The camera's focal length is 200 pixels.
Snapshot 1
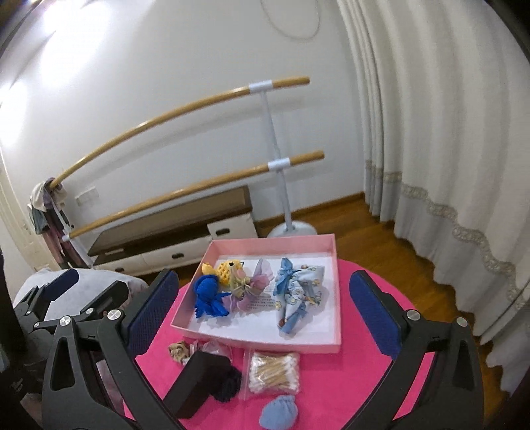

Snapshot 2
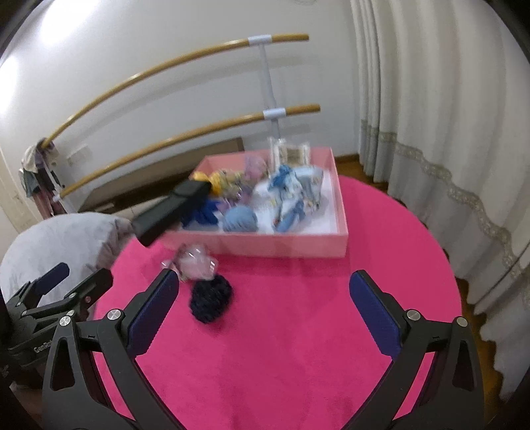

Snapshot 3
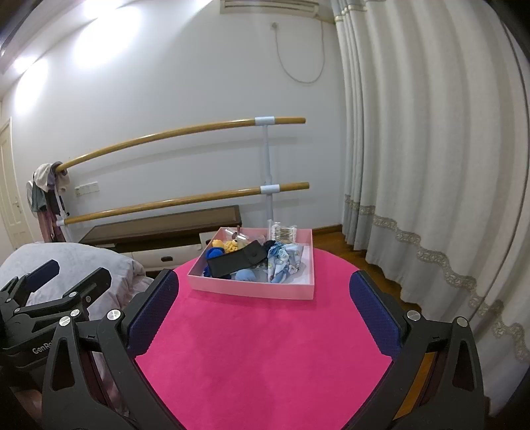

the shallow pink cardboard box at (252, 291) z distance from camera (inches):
16
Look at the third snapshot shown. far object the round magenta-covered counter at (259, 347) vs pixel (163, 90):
pixel (163, 90)
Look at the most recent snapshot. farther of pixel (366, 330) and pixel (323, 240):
pixel (323, 240)
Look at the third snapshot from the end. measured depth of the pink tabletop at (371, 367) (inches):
8
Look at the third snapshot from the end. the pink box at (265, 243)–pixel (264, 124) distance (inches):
44
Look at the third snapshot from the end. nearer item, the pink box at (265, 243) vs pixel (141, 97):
pink box at (265, 243)
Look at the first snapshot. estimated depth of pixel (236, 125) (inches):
51
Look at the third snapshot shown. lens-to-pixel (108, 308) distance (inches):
17
